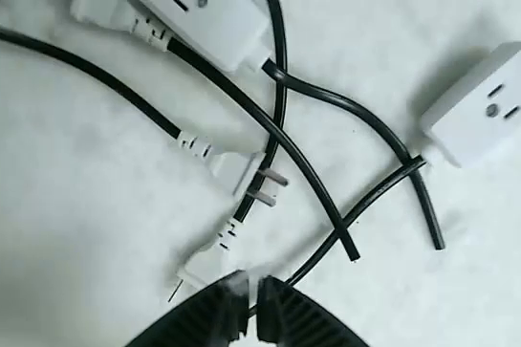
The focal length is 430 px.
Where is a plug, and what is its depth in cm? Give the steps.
Location: (505, 91)
Edges: (466, 75), (514, 133)
Span in pixels = √((514 − 466)² + (133 − 75)²) = 75 px
Actual span ≈ 3.1 cm
Distance = focal length × actual span / span in pixels = 430 × 3.1 / 75 = 17.8 cm
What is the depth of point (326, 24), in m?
0.181
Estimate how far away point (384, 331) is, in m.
0.229
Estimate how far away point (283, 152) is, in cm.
19.8
